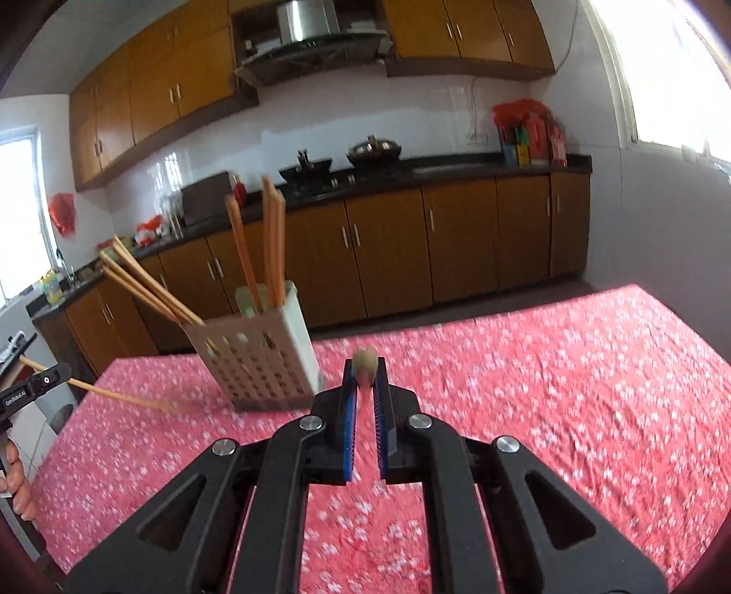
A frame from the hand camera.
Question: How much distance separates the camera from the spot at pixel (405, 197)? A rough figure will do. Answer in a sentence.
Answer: The spot at pixel (405, 197) lies at roughly 1.3 m from the camera.

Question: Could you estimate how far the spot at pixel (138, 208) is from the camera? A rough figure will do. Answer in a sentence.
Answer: Measured from the camera, the spot at pixel (138, 208) is 1.7 m away.

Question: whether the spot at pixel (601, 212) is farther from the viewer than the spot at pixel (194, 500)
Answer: yes

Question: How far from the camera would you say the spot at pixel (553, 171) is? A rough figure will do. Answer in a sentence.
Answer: As far as I can tell, the spot at pixel (553, 171) is 1.2 m from the camera.

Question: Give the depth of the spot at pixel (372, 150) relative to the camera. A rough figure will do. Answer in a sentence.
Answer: The spot at pixel (372, 150) is at a depth of 1.3 m.

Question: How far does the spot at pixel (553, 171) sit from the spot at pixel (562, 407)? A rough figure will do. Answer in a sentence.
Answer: The vector from the spot at pixel (562, 407) to the spot at pixel (553, 171) has a length of 1.5 m.

